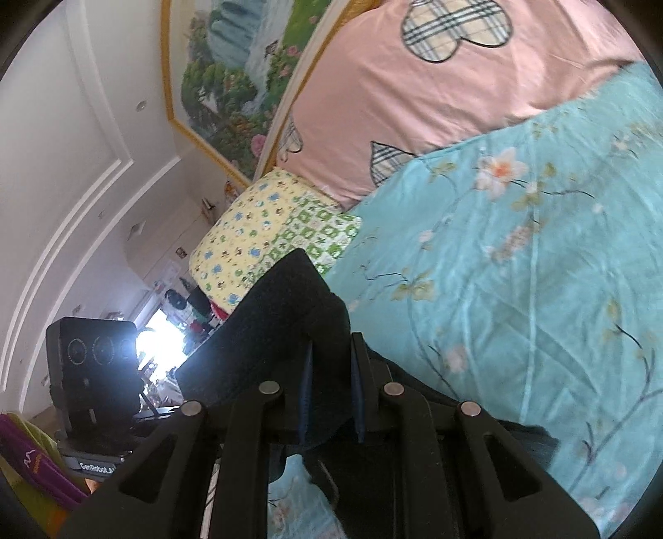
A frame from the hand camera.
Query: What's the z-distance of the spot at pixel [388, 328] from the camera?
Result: 323 mm.
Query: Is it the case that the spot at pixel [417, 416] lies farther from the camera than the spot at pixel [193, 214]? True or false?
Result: False.
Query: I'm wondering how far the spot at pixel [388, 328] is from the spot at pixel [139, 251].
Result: 3332 mm.
